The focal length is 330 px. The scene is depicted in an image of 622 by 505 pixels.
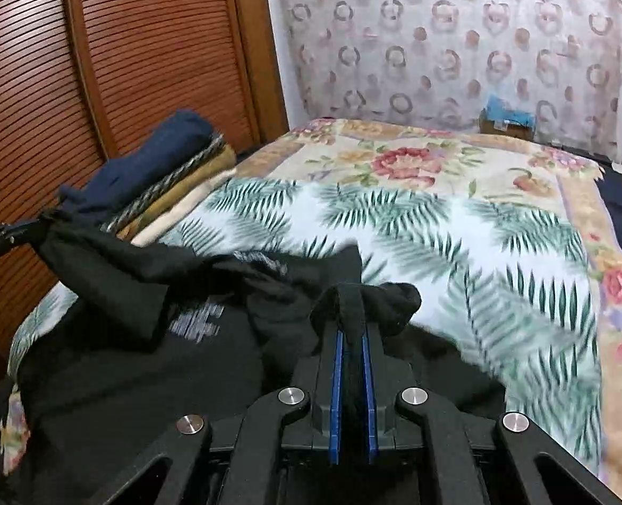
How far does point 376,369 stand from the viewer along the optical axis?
3.48 inches

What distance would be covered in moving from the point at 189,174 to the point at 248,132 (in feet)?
3.524

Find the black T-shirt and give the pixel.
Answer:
[151,355]

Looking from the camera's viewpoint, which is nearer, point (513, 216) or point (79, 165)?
point (513, 216)

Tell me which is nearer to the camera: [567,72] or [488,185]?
[488,185]

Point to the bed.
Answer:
[459, 184]

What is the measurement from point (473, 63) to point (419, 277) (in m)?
1.962

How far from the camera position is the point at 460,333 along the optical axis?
0.220 meters

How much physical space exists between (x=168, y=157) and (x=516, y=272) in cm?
47.1

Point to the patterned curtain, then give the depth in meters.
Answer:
(453, 14), 1.474 meters

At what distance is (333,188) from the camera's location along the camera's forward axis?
0.427 m

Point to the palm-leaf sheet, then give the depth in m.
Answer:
(406, 227), 0.335 m

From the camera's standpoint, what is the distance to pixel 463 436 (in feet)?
0.192

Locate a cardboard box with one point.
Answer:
[507, 121]

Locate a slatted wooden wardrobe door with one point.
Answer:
(87, 46)

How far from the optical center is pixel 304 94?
232.8 cm

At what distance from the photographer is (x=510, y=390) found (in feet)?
0.571

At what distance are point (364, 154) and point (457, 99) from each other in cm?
106.7

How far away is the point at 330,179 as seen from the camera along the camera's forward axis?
3.564 ft

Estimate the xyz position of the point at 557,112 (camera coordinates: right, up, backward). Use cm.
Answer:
(142.7, 84.4, -144.4)

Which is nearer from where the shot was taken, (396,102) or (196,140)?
(196,140)

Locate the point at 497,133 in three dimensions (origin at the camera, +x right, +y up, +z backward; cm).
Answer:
(100.2, 66.0, -154.2)

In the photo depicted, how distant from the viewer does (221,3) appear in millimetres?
1077
